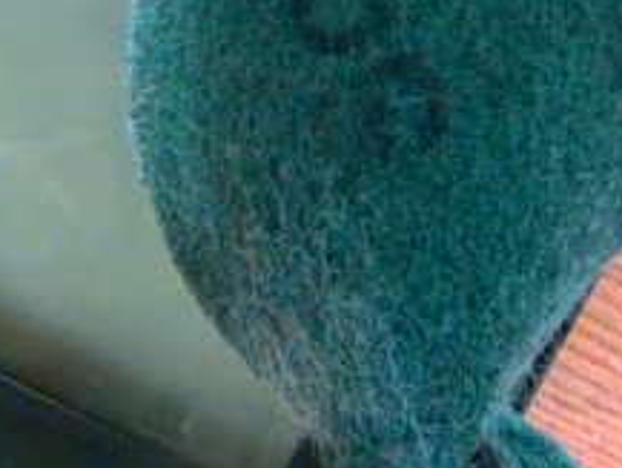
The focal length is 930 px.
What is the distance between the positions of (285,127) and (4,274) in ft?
0.477

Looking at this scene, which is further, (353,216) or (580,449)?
(580,449)

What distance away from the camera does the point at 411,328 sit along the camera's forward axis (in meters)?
0.074

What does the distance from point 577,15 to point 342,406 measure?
0.037 m

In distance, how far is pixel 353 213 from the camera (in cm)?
7.4

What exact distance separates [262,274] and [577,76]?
3.0 centimetres

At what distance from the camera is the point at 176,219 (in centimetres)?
8.3

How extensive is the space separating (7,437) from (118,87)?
74 millimetres

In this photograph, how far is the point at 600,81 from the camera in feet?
0.236

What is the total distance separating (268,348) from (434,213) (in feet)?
0.061

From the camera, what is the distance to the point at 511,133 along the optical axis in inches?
2.84

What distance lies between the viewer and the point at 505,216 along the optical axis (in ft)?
0.238

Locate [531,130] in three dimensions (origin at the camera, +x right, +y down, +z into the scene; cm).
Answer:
(1.7, -0.8, 7.2)

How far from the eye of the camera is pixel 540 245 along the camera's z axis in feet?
0.240

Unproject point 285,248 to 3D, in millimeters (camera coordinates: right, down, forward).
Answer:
(-2, 1, 77)

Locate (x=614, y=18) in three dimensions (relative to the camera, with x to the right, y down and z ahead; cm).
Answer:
(2.4, -1.7, 7.2)

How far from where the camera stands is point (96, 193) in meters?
0.206

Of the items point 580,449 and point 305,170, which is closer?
point 305,170

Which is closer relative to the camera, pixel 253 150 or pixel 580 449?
pixel 253 150

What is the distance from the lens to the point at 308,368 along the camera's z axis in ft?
0.255
